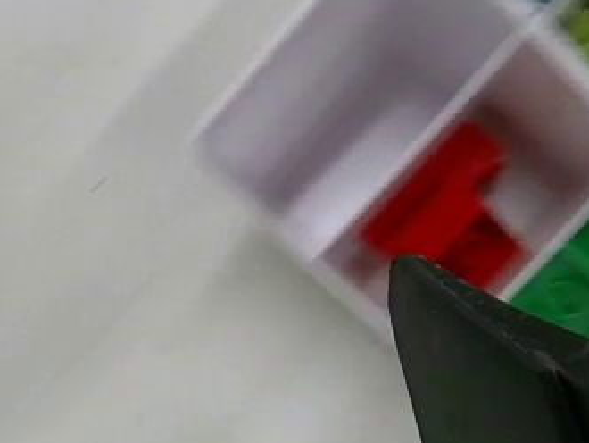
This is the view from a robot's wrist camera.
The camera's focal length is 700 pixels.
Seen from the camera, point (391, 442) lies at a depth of 31.9 centimetres.
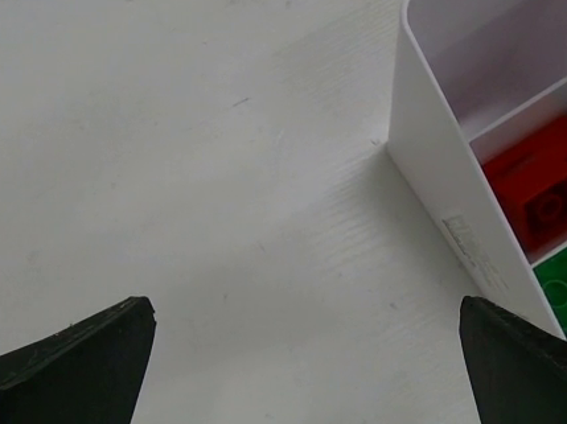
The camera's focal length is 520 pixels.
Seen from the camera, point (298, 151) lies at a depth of 30.3 centimetres.
